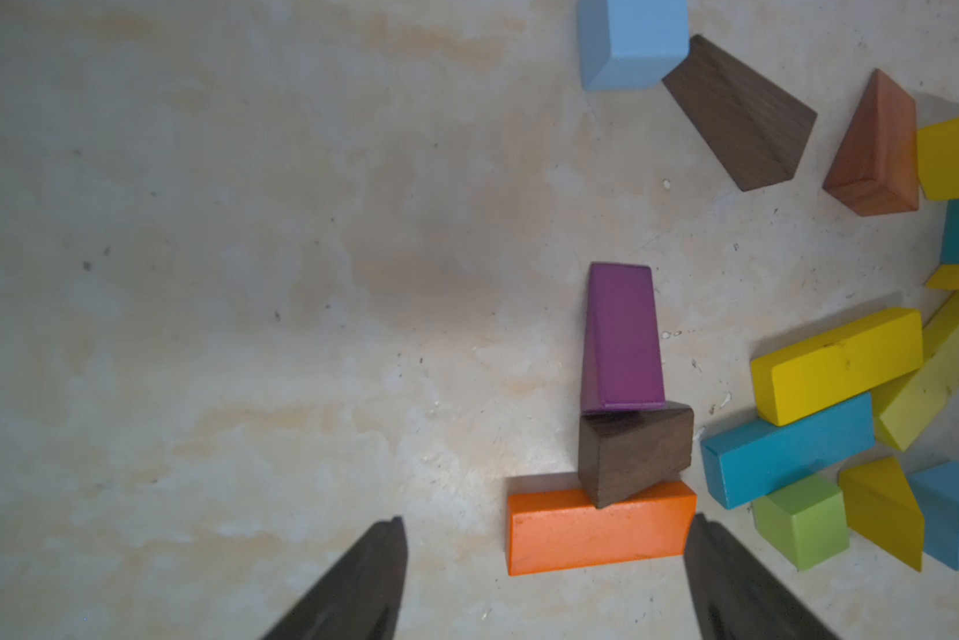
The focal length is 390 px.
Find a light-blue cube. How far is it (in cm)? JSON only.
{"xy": [632, 12], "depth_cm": 13.1}
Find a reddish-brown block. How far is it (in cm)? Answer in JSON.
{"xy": [874, 169], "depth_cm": 16.8}
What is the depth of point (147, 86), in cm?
12.9
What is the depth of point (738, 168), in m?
0.17
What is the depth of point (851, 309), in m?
0.20
